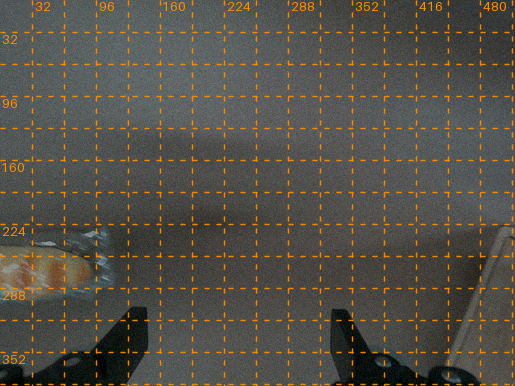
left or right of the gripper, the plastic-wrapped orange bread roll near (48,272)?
left
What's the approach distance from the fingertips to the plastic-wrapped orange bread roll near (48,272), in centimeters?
20 cm
